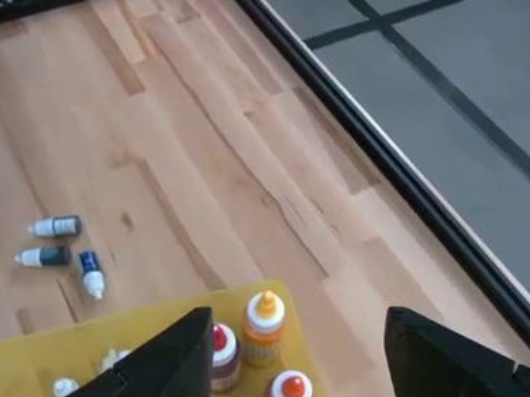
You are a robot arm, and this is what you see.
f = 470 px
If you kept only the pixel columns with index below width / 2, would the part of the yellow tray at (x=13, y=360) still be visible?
Yes
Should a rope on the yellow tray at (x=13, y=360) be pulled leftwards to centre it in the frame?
No
